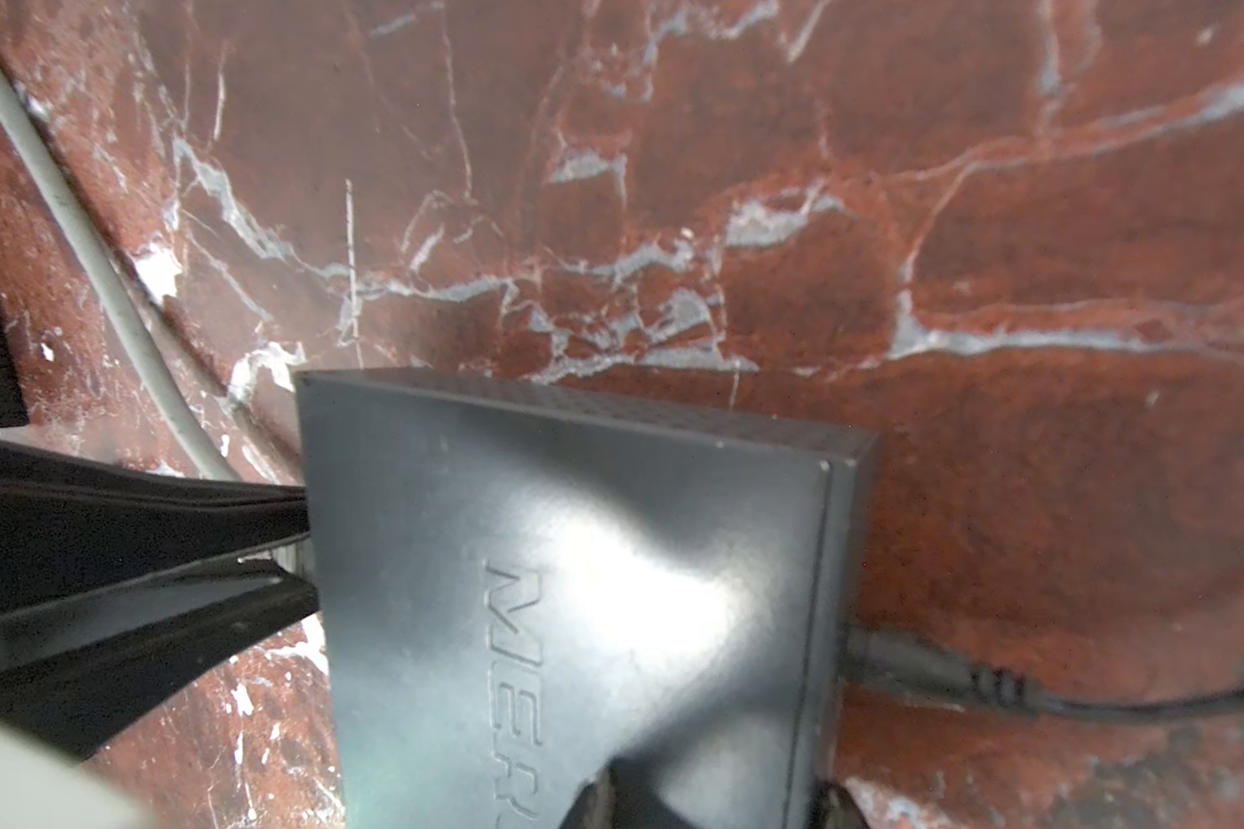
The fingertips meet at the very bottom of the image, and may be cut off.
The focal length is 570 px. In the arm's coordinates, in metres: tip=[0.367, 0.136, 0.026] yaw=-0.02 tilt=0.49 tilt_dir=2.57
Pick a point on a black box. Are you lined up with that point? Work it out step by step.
Black box: pixel (588, 561)
Going straight down, the gripper lands at: (699, 808)
Gap right in the picture ≈ -0.015 m
Gap up in the picture ≈ 0.041 m
Picture right, in the arm's axes = (cos(yaw), sin(yaw)) = (cos(-0.02), sin(-0.02)) = (1.000, -0.020)
Picture up, in the arm's axes = (-sin(yaw), cos(yaw)) = (0.020, 1.000)
Move = gap right × picture right + gap up × picture up = -0.015 × (1.000, -0.020) + 0.041 × (0.020, 1.000) = (-0.014, 0.041) m
Target = tip + move = (0.367, 0.136) + (-0.014, 0.041) = (0.353, 0.177) m
Length of the move = √((-0.014)² + 0.041²) = 0.043 m
Lined up (within 0.02 m)? 0.043 ≥ 0.02, so no
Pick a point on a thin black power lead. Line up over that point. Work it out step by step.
Thin black power lead: pixel (896, 663)
Going straight down, the gripper lands at: (699, 808)
Gap right in the picture ≈ 0.028 m
Gap up in the picture ≈ 0.024 m
Picture right, in the arm's axes = (cos(yaw), sin(yaw)) = (cos(-0.02), sin(-0.02)) = (1.000, -0.020)
Picture up, in the arm's axes = (-sin(yaw), cos(yaw)) = (0.020, 1.000)
Move = gap right × picture right + gap up × picture up = 0.028 × (1.000, -0.020) + 0.024 × (0.020, 1.000) = (0.028, 0.023) m
Target = tip + move = (0.367, 0.136) + (0.028, 0.023) = (0.395, 0.159) m
Length of the move = √(0.028² + 0.023²) = 0.036 m
Lined up before the move (within 0.02 m)? 0.036 ≥ 0.02, so no
